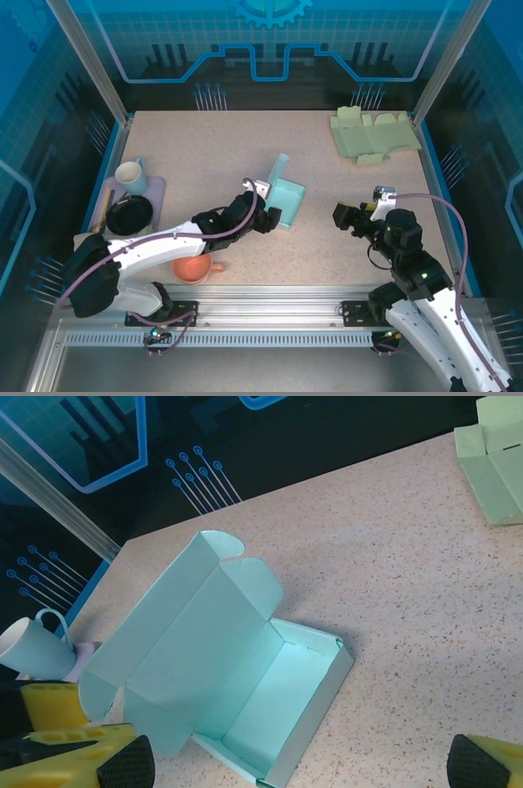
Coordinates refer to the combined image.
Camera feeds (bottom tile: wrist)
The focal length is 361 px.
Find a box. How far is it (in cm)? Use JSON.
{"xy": [280, 703], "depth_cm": 39.1}
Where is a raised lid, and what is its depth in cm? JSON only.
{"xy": [179, 645], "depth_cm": 32.2}
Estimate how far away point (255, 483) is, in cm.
69.7
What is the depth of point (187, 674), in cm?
33.6
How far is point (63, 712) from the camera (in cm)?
28.3
